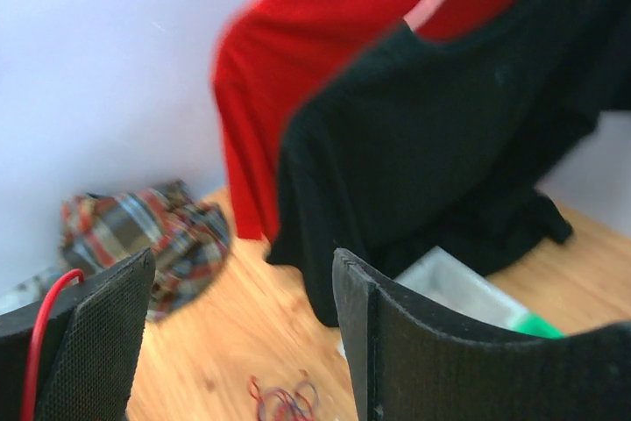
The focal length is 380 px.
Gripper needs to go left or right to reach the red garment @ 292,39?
Right, I think.
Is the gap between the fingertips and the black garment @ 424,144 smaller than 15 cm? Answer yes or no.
No
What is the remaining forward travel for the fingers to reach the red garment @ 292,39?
Close to 28.8 cm.
